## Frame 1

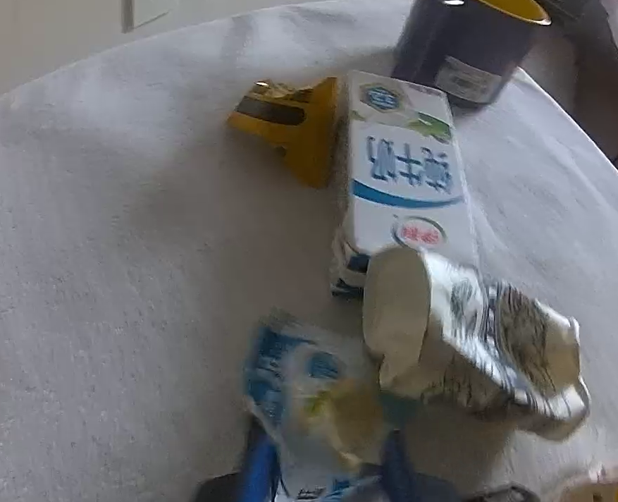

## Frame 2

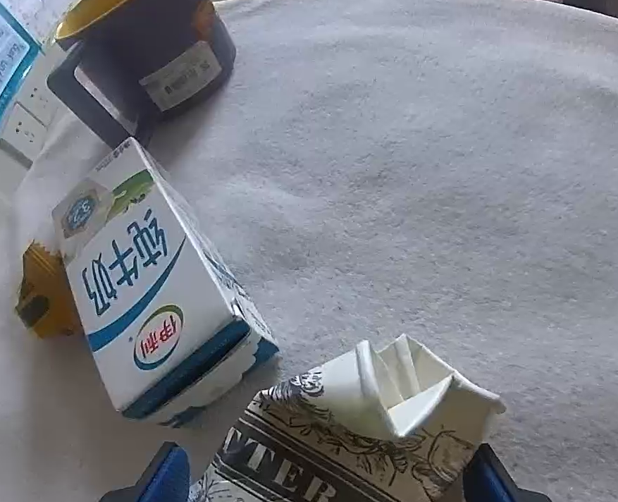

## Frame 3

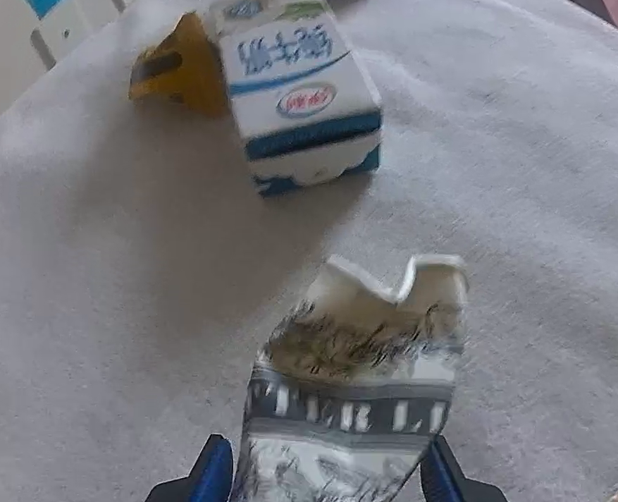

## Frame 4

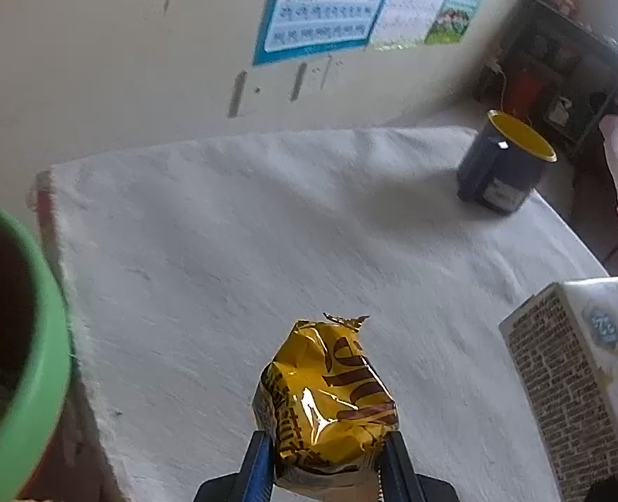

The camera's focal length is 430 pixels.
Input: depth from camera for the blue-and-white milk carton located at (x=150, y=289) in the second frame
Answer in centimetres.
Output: 14.7 cm.
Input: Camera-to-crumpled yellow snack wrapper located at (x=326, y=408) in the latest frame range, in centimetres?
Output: 12.0 cm.
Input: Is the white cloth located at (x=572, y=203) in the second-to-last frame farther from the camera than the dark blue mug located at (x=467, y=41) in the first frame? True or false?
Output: False.
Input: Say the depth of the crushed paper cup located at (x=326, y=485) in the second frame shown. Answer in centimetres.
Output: 10.1 cm.
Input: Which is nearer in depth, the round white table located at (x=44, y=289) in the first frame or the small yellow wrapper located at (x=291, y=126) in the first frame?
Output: The round white table.
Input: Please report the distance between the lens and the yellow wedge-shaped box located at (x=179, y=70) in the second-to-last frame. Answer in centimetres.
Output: 18.7 cm.
